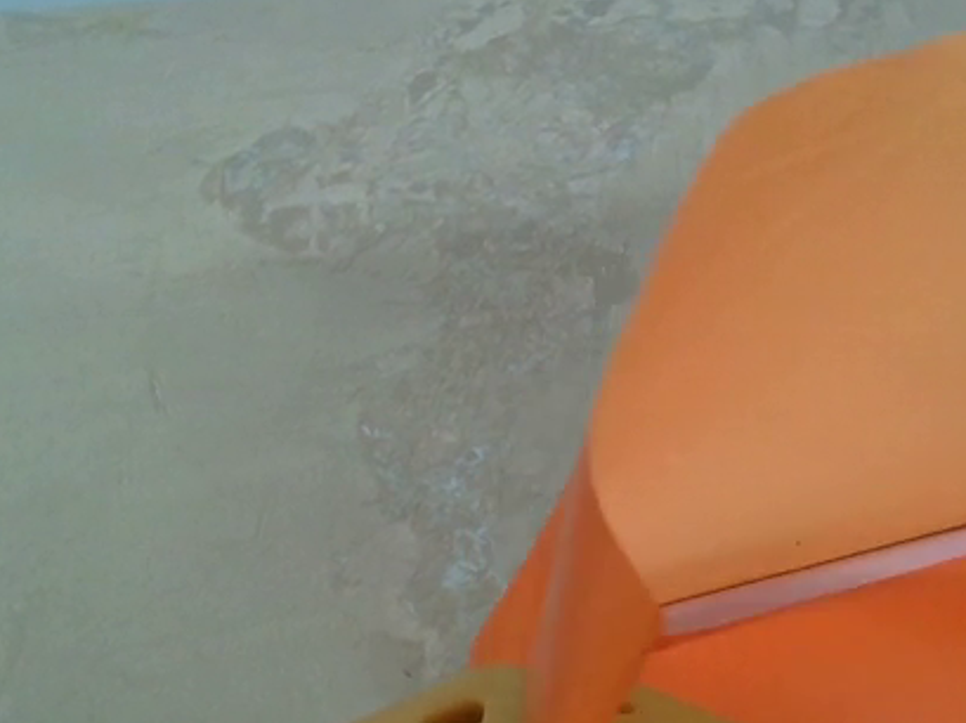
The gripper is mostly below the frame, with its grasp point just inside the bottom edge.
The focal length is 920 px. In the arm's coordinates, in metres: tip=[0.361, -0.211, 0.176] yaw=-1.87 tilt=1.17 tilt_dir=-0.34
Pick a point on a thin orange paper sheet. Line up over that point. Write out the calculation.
Thin orange paper sheet: pixel (964, 282)
Spot straight below the gripper: below the image
Offset right in the image ≈ 0.053 m
Offset up in the image ≈ 0.048 m
Image right, in the arm's axes = (cos(yaw), sin(yaw)) = (cos(-1.87), sin(-1.87)) = (-0.295, -0.956)
Image up, in the arm's axes = (-sin(yaw), cos(yaw)) = (0.956, -0.295)
Move = offset right × image right + offset up × image up = 0.053 × (-0.295, -0.956) + 0.048 × (0.956, -0.295) = (0.030, -0.065) m
New position = tip + move = (0.361, -0.211) + (0.030, -0.065) = (0.391, -0.276) m
Distance to move = √(0.030² + (-0.065)²) = 0.072 m
Already lined up (within 0.02 m)? 0.072 ≥ 0.02, so no
